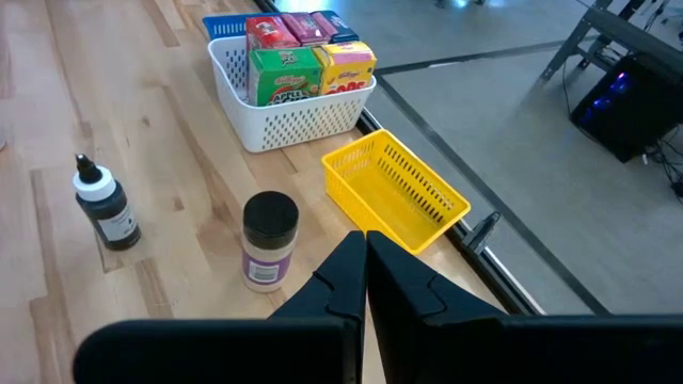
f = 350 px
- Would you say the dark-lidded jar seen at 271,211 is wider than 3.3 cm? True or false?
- true
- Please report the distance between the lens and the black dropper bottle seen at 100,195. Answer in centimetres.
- Its depth is about 28.0 cm.
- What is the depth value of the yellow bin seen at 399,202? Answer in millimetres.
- About 455 mm from the camera.
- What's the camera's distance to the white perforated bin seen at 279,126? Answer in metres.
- It's about 0.425 m away.
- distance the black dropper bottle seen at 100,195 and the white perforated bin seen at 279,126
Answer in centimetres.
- It comes to 20.5 cm.
